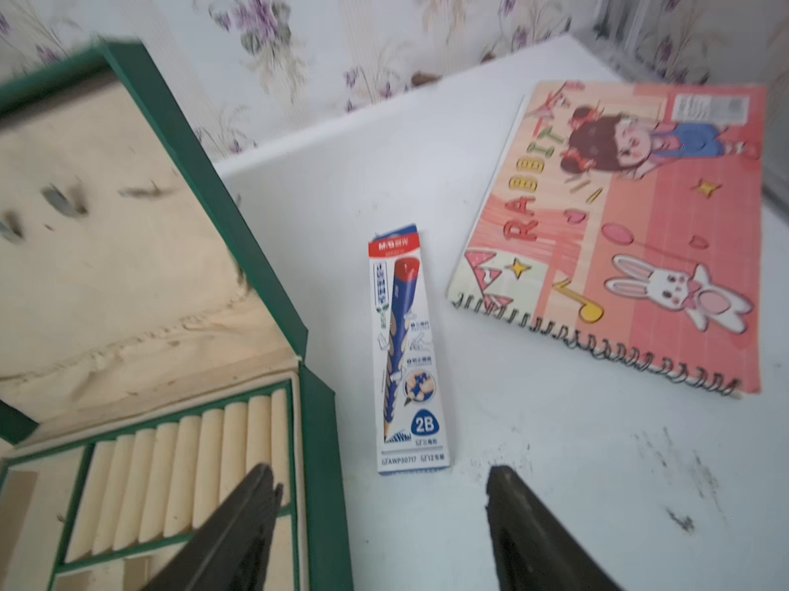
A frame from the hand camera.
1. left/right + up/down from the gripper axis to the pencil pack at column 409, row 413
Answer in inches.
right: 0.9, down: 3.2
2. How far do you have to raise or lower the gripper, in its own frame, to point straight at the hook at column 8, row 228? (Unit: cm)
up: 3.8
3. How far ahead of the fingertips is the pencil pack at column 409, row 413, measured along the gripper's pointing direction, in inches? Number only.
4.2
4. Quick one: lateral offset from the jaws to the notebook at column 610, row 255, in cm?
right: 17.9
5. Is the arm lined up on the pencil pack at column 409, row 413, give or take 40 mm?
nope
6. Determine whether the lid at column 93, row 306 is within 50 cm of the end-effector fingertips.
yep
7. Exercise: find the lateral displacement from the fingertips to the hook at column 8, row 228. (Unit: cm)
left: 19.3
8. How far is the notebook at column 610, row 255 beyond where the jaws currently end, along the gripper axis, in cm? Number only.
18.0
